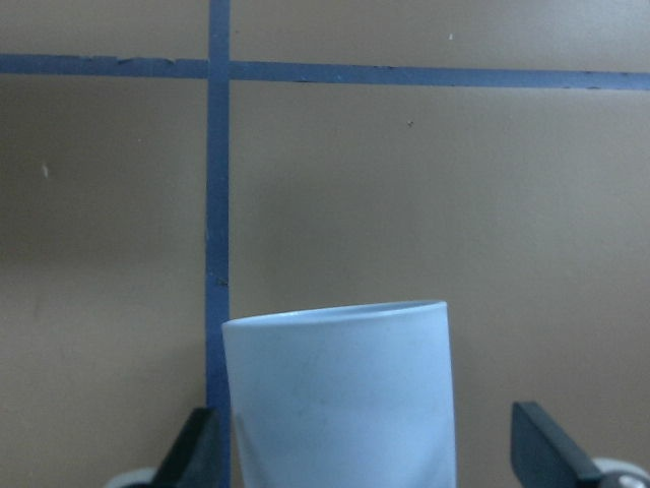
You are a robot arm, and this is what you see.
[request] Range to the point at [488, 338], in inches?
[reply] approximately 8 in
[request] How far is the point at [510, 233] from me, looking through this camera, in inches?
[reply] approximately 9 in
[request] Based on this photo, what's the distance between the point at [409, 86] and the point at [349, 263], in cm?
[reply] approximately 9 cm
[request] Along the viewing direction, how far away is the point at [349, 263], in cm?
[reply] approximately 21 cm
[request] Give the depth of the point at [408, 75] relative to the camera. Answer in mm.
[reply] approximately 231 mm
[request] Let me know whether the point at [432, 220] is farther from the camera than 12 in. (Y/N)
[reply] N
